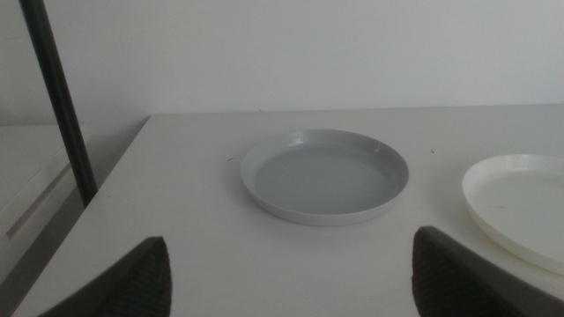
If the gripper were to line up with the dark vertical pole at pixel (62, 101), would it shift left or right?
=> left
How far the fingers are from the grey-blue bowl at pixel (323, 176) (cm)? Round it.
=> 36
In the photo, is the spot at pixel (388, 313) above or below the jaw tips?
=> below
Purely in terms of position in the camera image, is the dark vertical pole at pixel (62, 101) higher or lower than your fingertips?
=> higher
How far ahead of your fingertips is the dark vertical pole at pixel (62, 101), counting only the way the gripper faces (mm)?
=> 298
